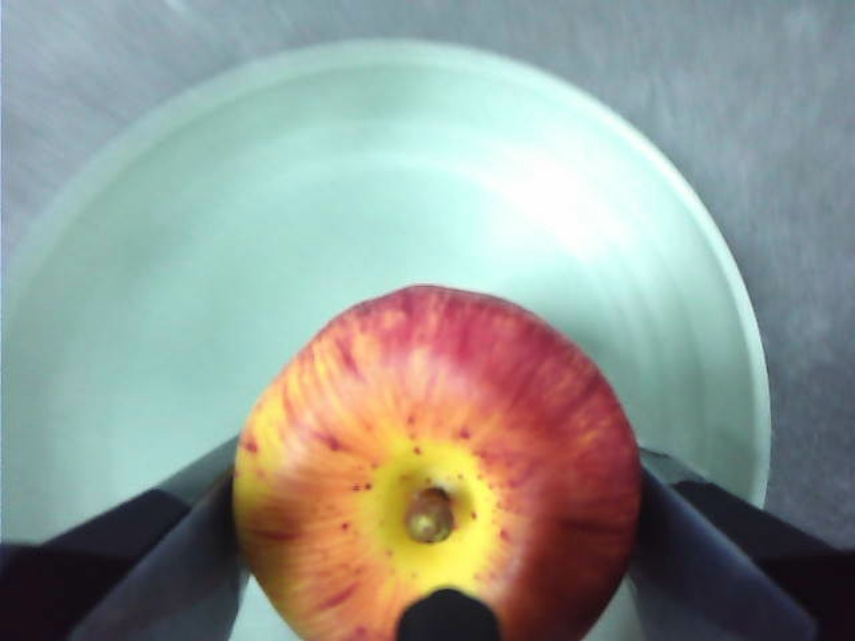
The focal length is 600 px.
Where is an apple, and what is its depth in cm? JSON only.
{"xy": [441, 444], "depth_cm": 8.9}
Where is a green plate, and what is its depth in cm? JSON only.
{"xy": [330, 176], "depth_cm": 20.2}
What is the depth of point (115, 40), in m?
0.238
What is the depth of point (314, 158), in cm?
20.6
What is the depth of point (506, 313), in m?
0.095
